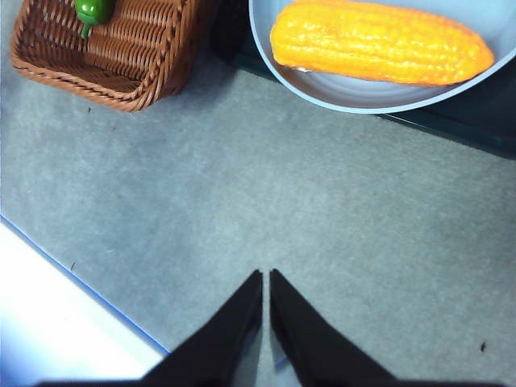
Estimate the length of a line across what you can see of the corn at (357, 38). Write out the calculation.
Actual span ≈ 13.0 cm
Edges: (273, 27), (492, 58)
Apparent span = √((492 - 273)² + (58 - 27)²) = 221 px
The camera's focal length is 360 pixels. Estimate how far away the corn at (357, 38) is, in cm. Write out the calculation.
Distance = focal length · actual span / apparent span = 360 · 13.0 / 221 = 21.2 cm
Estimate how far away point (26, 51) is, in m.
0.34
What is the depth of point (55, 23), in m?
0.35
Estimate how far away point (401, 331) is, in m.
0.23
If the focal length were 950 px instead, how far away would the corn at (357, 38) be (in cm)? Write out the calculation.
Distance = focal length · actual span / apparent span = 950 · 13.0 / 221 = 55.9 cm
